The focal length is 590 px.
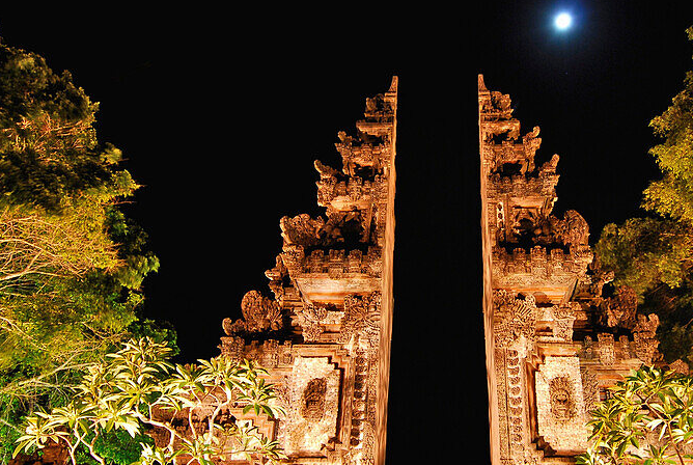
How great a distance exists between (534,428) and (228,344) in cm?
439

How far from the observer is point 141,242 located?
10701 millimetres

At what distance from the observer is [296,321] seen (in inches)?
358

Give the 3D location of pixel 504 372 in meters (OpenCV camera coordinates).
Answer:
(2.23, 1.96, 8.00)

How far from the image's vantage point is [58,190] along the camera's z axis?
794 centimetres

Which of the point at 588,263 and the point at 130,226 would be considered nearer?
the point at 588,263

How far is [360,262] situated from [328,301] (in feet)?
2.76

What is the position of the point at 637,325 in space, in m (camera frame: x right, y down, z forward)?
(4.28, 1.37, 8.15)

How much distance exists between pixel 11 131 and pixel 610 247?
33.8ft

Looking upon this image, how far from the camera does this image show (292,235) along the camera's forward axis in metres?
9.45

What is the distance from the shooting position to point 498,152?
34.0 ft

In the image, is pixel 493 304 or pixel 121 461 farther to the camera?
pixel 121 461

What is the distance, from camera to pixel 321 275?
29.6 feet

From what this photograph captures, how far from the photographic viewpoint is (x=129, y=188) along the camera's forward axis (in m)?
8.98

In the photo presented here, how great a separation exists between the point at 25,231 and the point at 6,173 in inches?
61.1

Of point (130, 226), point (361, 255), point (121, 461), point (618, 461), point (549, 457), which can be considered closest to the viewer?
point (618, 461)

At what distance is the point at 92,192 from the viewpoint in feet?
27.3

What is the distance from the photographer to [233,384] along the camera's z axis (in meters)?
6.01

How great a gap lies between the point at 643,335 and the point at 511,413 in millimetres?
2265

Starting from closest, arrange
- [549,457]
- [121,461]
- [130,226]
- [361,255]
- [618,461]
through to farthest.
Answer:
[618,461], [549,457], [361,255], [130,226], [121,461]

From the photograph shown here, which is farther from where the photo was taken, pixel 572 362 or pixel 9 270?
pixel 9 270

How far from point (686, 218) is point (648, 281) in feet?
4.88

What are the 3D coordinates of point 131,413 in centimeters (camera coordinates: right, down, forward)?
(-196, 169, 580)
